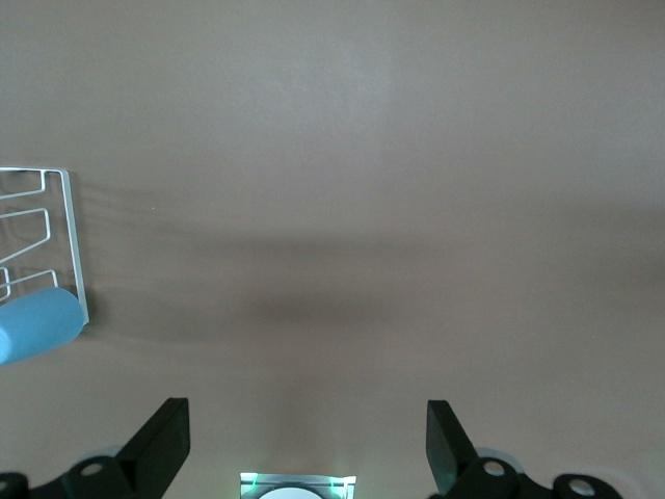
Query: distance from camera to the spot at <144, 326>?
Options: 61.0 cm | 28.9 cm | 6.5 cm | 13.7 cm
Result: 61.0 cm
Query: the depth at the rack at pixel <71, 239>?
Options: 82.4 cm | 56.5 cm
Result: 56.5 cm
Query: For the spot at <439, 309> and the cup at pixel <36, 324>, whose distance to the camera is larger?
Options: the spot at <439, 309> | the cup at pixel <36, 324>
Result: the spot at <439, 309>
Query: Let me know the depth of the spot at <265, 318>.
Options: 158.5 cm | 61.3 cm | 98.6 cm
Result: 61.3 cm
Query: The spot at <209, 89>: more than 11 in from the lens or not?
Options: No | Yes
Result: Yes
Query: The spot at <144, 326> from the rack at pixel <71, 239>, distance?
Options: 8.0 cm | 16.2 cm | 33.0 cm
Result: 16.2 cm
